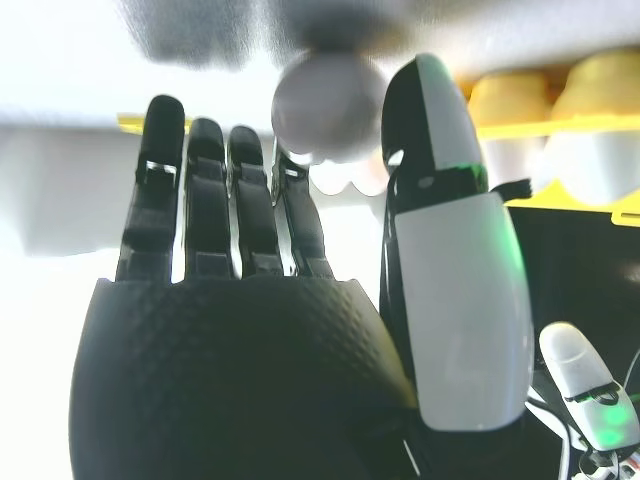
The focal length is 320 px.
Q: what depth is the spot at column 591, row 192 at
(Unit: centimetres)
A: The camera is 14.2 cm from the spot at column 591, row 192.
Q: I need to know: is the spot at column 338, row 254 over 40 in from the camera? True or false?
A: false
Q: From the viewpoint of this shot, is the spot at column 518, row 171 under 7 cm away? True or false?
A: false
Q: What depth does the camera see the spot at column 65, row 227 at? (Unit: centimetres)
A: I'd say 32.8 cm.
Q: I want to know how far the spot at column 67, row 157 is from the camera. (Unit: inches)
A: Somewhere near 12.4 in.
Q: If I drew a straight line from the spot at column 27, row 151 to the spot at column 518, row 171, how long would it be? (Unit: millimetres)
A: Looks like 420 mm.
